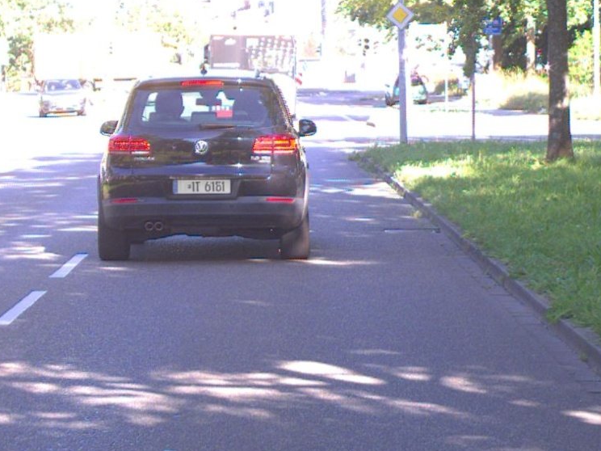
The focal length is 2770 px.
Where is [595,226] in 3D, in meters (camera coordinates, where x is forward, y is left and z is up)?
(24.36, -2.60, -0.01)

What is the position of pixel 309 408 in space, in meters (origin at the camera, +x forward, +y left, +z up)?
(13.01, -0.04, -0.85)

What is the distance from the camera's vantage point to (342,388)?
13928mm

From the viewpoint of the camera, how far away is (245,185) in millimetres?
23021

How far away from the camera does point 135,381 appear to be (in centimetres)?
1422

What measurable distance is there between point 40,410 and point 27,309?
5.80 metres

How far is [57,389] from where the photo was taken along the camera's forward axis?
45.2ft

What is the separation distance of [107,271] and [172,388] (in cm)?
845

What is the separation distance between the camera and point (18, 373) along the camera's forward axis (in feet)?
48.2

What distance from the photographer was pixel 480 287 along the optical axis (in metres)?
20.7

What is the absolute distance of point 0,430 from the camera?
1223 centimetres

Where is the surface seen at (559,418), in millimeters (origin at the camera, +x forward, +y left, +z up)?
(12685, -1183, -874)

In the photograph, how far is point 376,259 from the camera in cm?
2393

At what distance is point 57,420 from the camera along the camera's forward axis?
12.6m
